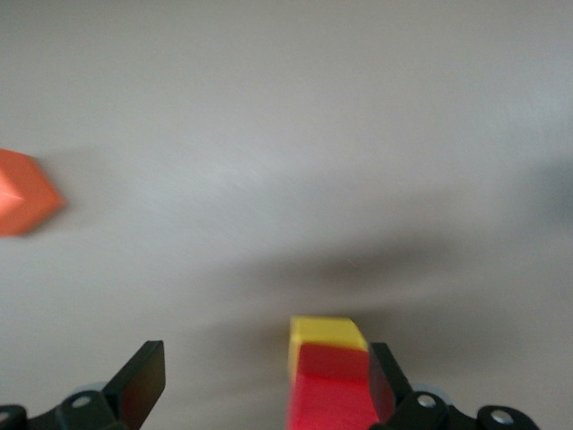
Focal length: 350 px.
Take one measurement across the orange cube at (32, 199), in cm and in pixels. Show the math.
Actual span ≈ 5.6 cm
Opposite edges: (32, 159), (32, 229)
Span in pixels = 229 − 159 = 70 px
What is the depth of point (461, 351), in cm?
28.2
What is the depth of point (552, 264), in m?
0.281
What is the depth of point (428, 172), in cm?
27.8
